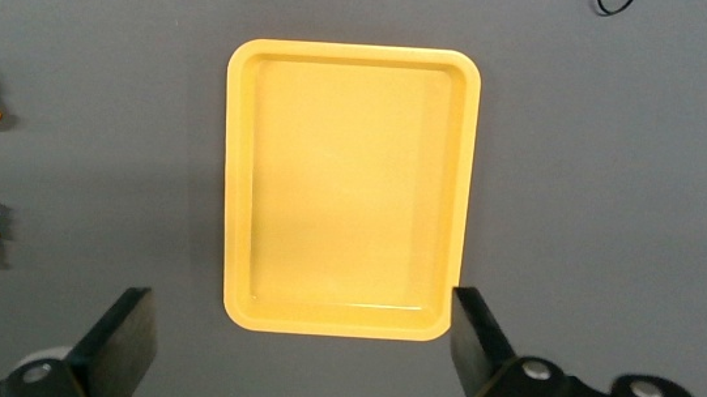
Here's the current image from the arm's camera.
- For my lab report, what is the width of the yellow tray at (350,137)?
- I'd put it at 26.1cm.
